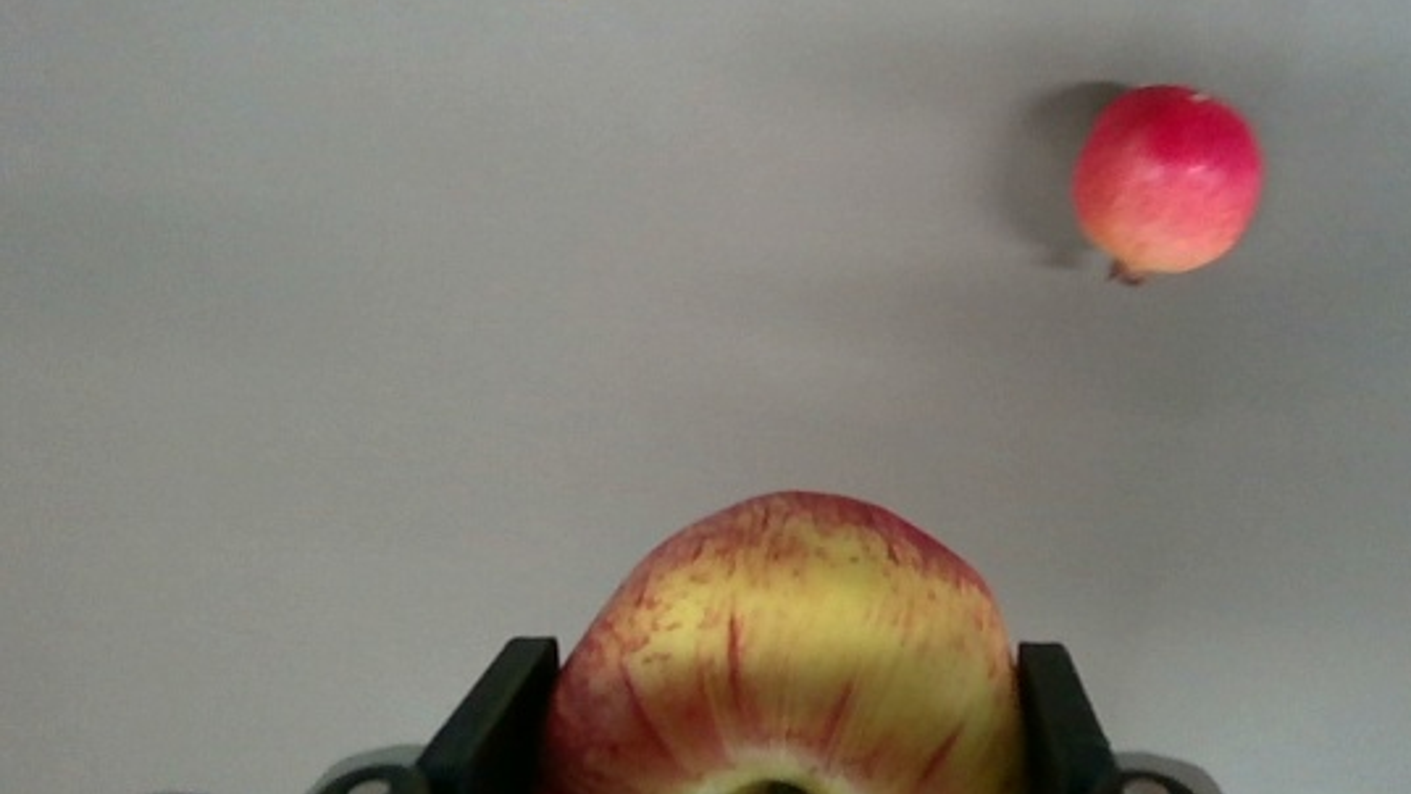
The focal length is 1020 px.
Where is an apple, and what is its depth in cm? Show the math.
Position in the image: (784, 755)
Opposite edges: (547, 719), (1018, 719)
Apparent size = 1018 − 547 = 471 px
Physical size ≈ 6.2 cm
Distance = focal length × physical size ÷ apparent size = 1020 × 6.2 ÷ 471 = 13.4 cm
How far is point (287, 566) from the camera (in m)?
0.554
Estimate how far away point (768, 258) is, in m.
0.493
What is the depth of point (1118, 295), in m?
0.501
